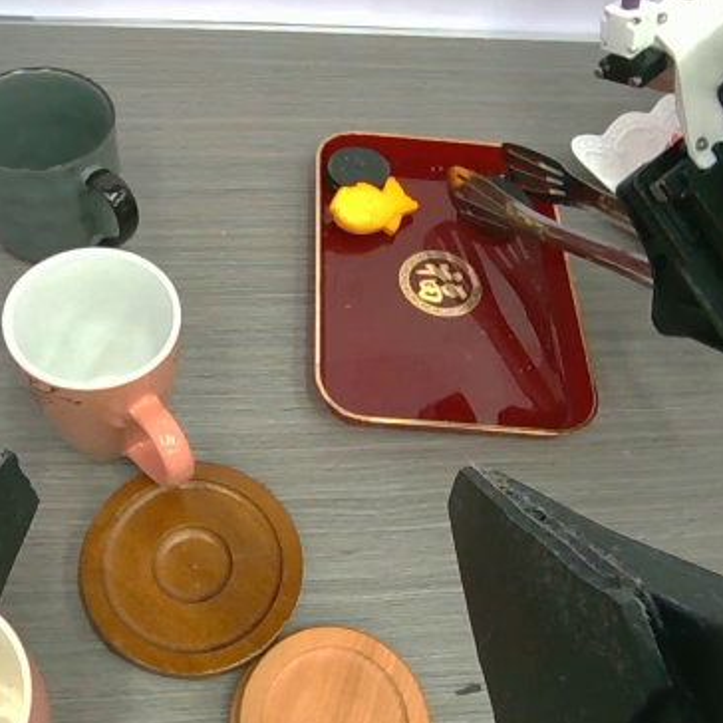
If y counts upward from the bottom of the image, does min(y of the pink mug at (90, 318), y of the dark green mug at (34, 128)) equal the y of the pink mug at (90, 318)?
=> Yes.
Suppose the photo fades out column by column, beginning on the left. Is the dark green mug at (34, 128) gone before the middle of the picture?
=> Yes.
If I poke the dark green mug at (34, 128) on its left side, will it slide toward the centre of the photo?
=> Yes.
